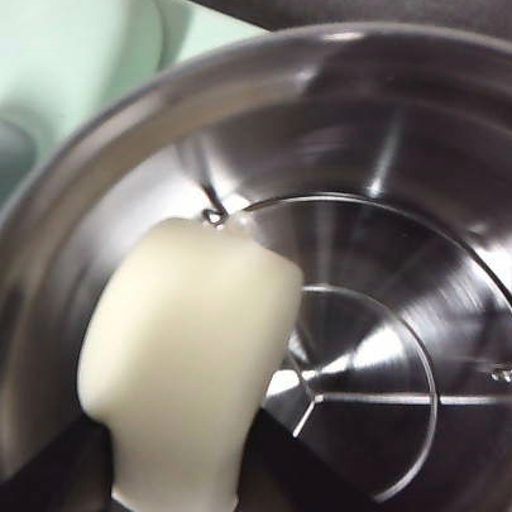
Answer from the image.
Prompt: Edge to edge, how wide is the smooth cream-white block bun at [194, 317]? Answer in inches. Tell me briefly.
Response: For the smooth cream-white block bun at [194, 317], the width is 1.4 in.

